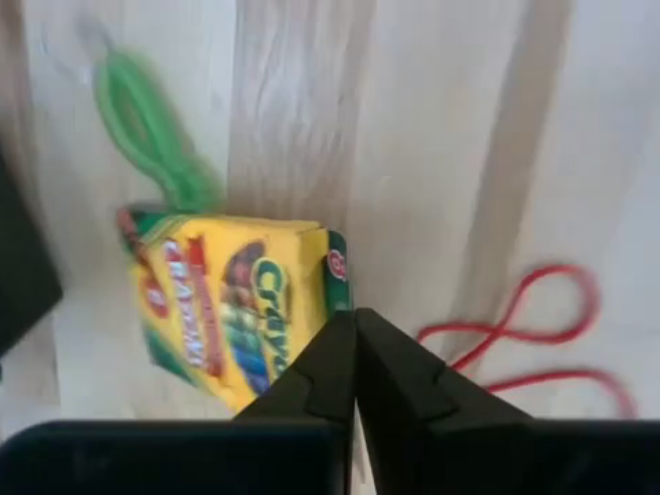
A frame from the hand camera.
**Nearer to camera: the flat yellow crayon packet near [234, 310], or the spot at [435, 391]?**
I'd say the spot at [435, 391].

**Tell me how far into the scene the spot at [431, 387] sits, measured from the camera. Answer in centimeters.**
The depth is 6.7 centimetres.

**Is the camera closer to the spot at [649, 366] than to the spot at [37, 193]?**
yep

